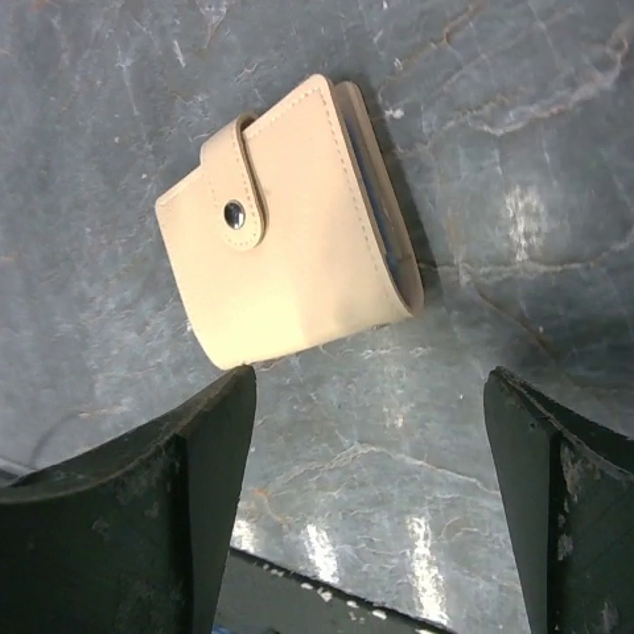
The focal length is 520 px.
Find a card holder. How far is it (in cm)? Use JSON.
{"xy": [281, 250], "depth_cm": 17.6}
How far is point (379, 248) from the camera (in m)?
0.152
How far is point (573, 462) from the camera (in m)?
0.085
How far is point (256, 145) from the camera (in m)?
0.172
